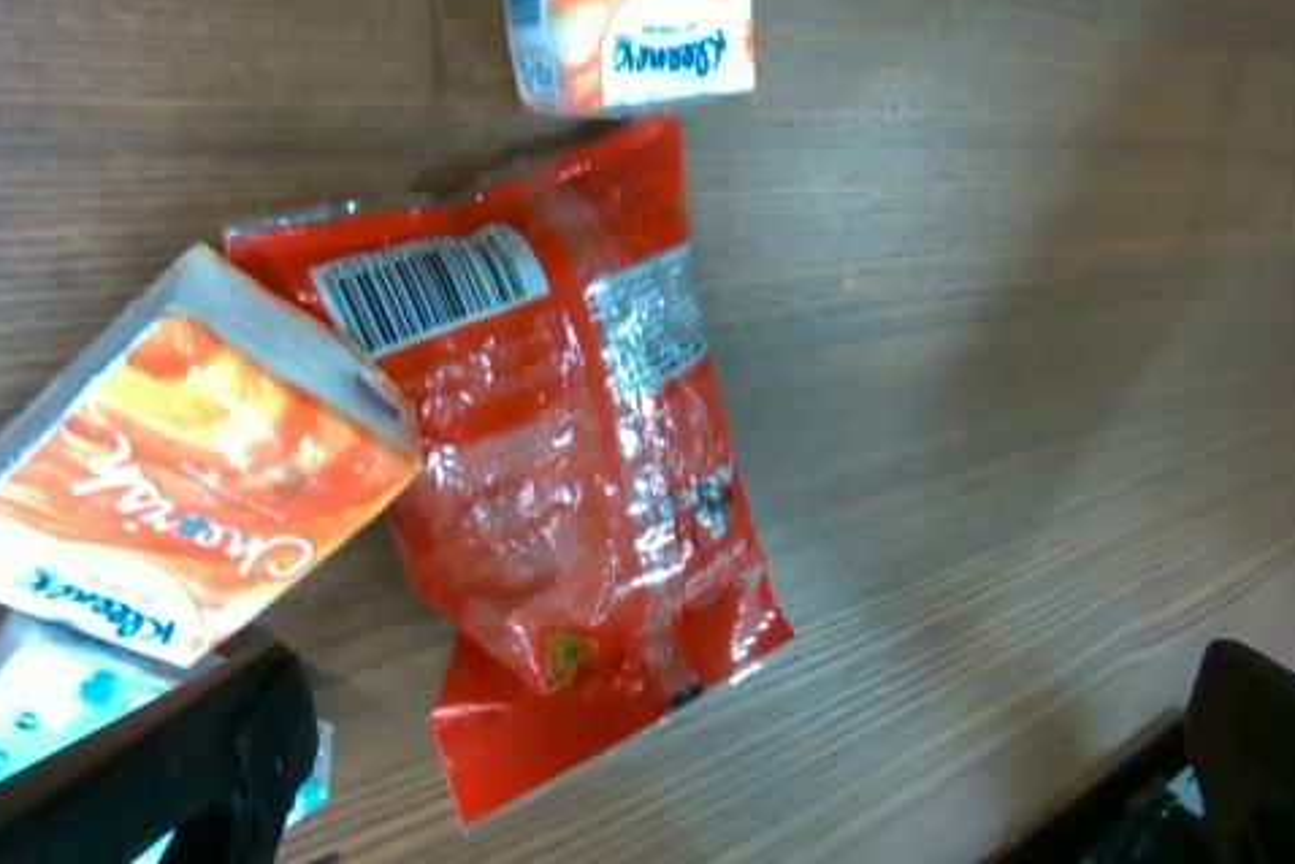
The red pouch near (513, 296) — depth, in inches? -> Close to 7.5 in.
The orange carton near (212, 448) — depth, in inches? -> Close to 6.0 in.
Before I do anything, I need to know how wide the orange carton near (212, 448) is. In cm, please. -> About 7.1 cm.
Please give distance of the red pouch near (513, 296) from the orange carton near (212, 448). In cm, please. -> Around 6.4 cm.
